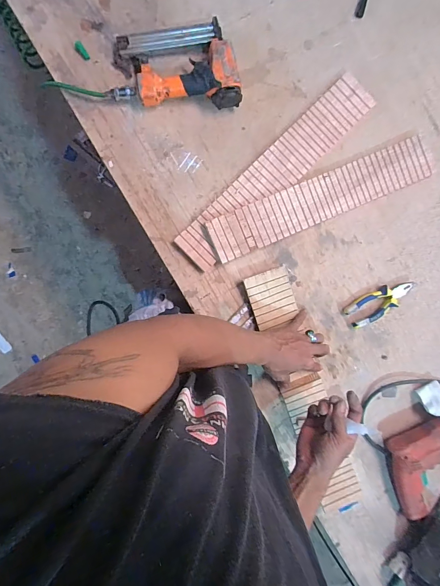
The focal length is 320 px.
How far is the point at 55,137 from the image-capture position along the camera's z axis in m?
1.365

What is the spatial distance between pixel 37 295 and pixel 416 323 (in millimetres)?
1383

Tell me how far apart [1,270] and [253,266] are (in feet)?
3.967

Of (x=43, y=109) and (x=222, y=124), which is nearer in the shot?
(x=222, y=124)

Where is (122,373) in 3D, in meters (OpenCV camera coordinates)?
(-0.071, 0.059, 0.236)

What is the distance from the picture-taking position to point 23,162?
4.438 ft

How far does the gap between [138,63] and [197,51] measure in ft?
0.402

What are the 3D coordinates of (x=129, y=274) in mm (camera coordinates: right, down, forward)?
(-394, -78, 1408)

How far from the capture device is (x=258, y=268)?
26.59 inches

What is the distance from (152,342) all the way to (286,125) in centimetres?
57.5

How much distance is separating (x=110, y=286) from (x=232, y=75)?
0.997 meters

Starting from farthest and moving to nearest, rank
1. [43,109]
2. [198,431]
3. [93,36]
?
[43,109] > [93,36] > [198,431]

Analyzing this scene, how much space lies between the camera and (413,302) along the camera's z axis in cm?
67.9

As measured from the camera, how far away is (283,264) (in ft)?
2.194

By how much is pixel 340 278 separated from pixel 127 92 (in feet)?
1.841

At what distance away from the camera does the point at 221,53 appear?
60.8cm

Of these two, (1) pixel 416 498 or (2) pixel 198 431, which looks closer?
(2) pixel 198 431

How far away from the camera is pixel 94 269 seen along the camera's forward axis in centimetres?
138.8

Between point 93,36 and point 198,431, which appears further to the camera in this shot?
point 93,36

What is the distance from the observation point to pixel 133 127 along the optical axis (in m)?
0.649

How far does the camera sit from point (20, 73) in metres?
1.330

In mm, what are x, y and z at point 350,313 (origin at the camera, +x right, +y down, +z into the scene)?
(272, 42, 674)

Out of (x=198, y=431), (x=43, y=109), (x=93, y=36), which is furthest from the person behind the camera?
(x=43, y=109)
